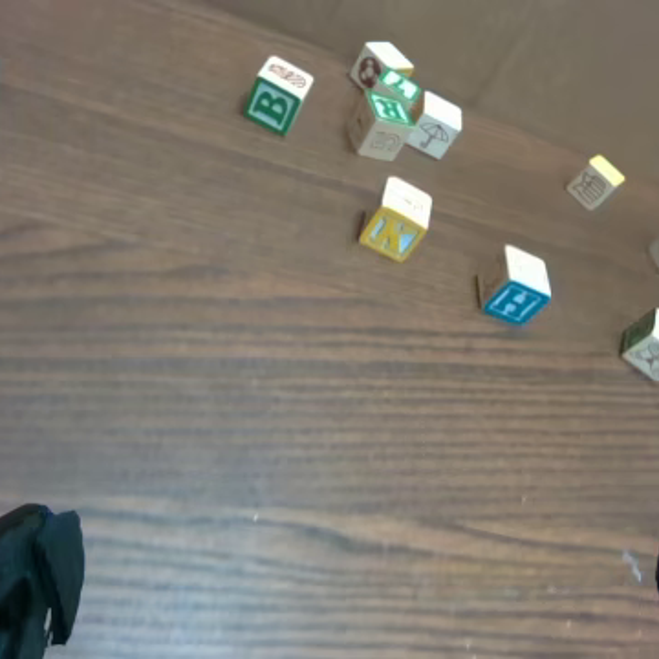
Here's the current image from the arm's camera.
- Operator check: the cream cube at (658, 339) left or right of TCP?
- right
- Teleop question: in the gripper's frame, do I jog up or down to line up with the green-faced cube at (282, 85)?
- up
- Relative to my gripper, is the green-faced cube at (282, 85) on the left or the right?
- left
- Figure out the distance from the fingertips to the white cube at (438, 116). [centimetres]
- 37.8 centimetres
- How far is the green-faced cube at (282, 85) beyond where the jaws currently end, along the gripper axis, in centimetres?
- 31.1 centimetres
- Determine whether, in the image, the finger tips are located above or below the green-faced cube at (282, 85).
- below
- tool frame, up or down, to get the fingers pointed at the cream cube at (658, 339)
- down
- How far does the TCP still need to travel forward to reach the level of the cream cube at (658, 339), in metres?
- 0.267 metres
